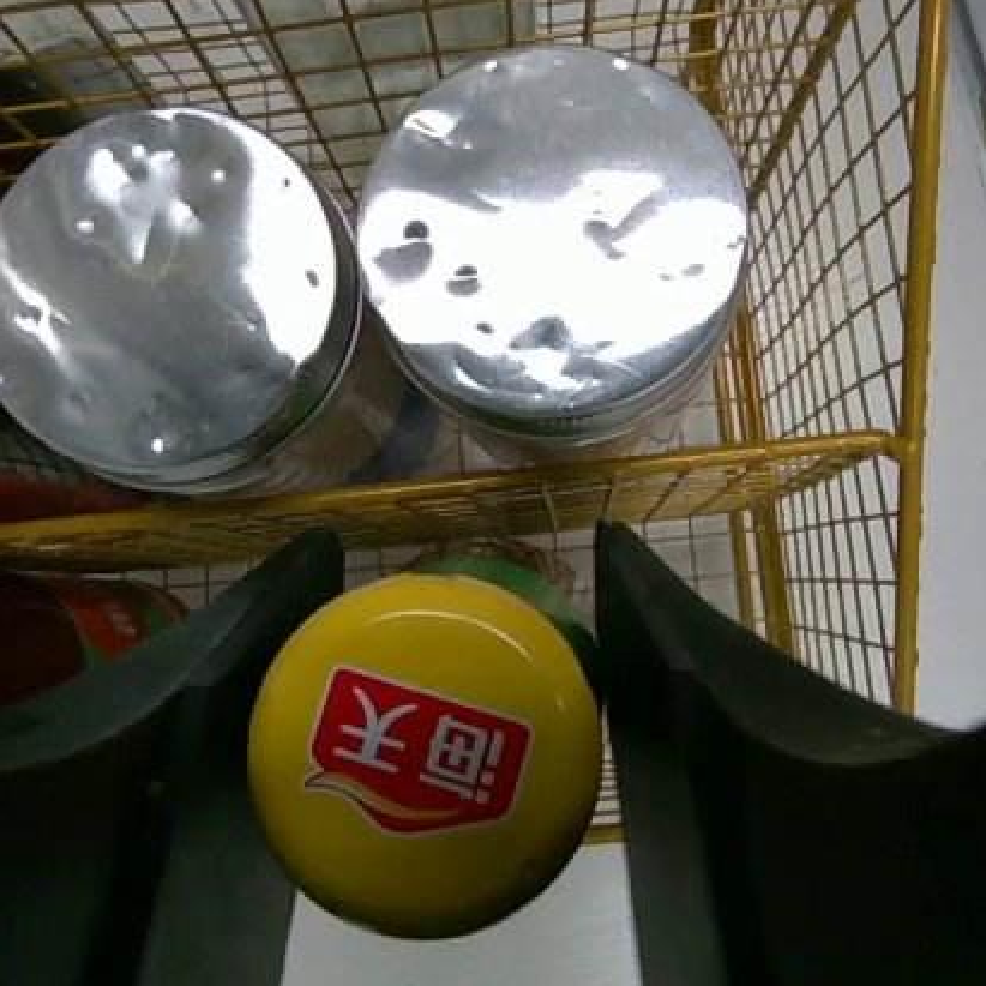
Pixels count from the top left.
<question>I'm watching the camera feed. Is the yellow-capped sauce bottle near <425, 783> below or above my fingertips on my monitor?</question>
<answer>below</answer>
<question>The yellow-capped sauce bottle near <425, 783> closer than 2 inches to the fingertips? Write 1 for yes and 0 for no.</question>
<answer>0</answer>
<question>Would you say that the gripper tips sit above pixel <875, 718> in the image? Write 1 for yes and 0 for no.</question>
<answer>1</answer>
